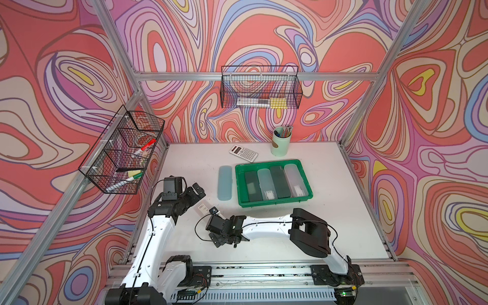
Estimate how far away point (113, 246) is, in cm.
78.8
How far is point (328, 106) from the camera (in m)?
1.071
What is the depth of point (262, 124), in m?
1.170
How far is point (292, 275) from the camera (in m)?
0.765
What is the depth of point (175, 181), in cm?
62.4
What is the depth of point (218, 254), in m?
0.839
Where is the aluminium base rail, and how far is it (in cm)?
(249, 285), 73.4 cm
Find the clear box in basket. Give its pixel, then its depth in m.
(243, 102), 0.832 m
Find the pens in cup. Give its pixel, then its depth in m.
(286, 130), 1.062 m
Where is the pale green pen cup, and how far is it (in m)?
(280, 146), 1.099 m
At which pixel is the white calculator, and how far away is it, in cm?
(248, 155), 115.0 cm
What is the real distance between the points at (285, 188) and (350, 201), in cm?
34.0
